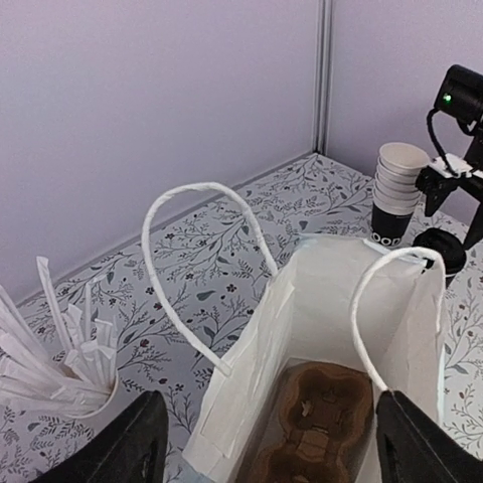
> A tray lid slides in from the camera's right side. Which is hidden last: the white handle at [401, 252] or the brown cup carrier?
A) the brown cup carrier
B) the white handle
A) the brown cup carrier
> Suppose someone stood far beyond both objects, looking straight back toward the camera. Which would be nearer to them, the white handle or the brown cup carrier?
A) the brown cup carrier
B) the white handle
A) the brown cup carrier
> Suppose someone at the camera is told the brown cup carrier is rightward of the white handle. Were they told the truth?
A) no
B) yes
A) no
